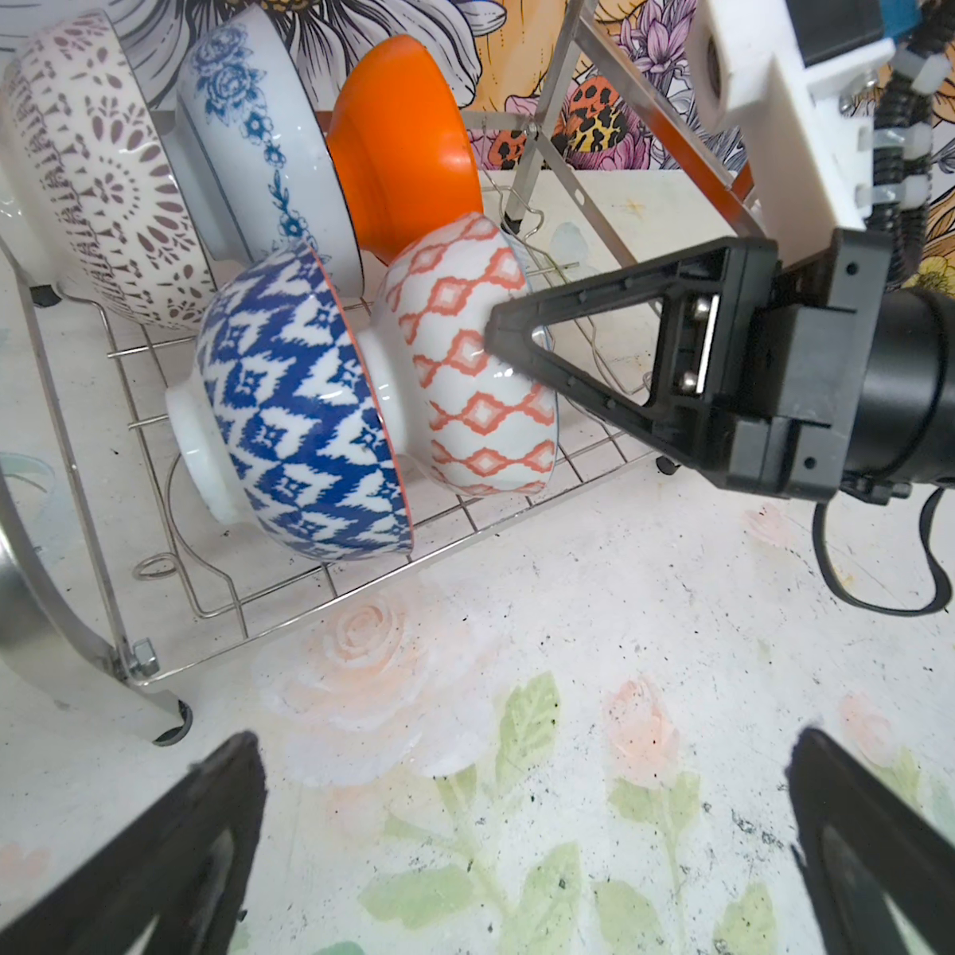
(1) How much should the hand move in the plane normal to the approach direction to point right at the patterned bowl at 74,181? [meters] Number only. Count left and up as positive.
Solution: (0.152, 0.085)
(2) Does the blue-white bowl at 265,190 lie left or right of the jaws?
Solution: left
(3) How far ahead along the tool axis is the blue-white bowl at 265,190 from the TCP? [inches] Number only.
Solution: 6.9
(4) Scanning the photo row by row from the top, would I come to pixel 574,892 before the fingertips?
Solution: no
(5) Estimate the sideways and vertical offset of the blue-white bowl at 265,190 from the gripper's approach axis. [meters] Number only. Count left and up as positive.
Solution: (0.102, 0.082)
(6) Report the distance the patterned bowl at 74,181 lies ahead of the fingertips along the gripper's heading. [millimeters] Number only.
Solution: 143
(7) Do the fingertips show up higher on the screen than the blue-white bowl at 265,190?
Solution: no
